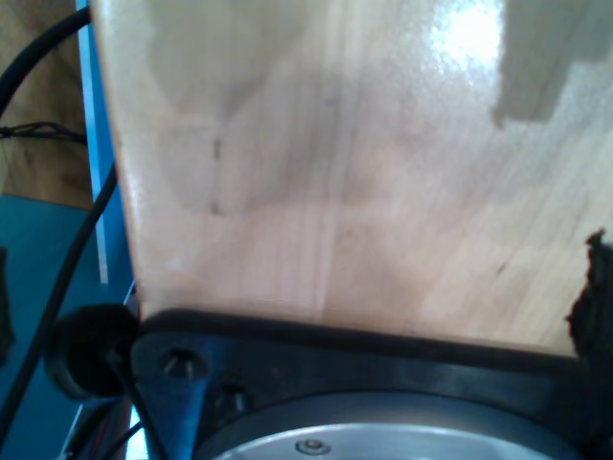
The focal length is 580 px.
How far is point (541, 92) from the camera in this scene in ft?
0.319

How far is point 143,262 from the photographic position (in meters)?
0.130

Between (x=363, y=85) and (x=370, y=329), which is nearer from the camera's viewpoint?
(x=363, y=85)

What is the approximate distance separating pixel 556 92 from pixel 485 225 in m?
0.029

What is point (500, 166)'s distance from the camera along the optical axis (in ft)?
0.351

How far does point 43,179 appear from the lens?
1308 millimetres

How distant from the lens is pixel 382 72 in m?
0.097

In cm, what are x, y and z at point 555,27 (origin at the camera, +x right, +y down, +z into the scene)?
(3.8, -3.2, 9.0)

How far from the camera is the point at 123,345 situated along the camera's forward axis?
0.504ft

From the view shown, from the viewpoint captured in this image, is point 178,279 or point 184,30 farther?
point 178,279

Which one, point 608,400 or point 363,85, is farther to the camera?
point 608,400

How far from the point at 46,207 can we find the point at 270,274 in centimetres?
137.3

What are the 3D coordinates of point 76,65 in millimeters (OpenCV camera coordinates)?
(-428, -316, 1105)

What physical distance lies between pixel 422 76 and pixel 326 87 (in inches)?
0.63

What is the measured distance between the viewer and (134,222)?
12.2 centimetres

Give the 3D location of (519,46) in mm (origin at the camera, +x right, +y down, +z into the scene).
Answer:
(34, -29, 92)

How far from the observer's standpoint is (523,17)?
9.0 centimetres

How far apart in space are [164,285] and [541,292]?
8.4 centimetres

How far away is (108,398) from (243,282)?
0.053 metres

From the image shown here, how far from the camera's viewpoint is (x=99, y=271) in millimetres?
1304
